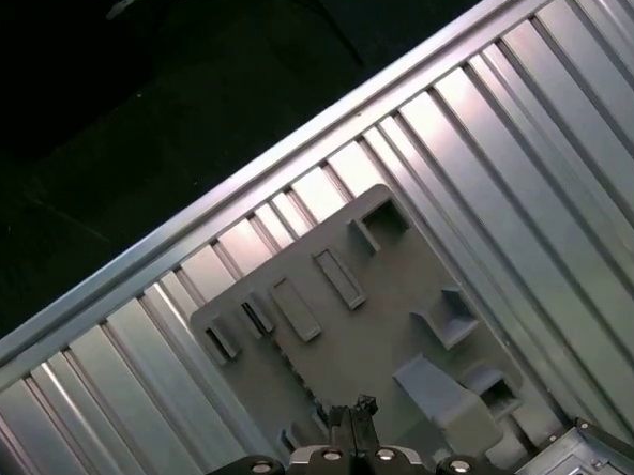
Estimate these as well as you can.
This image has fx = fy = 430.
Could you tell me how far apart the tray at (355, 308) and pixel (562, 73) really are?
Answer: 11 inches
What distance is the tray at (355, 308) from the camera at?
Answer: 14 inches
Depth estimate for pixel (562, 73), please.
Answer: 15 inches
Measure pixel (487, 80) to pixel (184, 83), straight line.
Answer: 40 inches
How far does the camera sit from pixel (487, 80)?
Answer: 15 inches
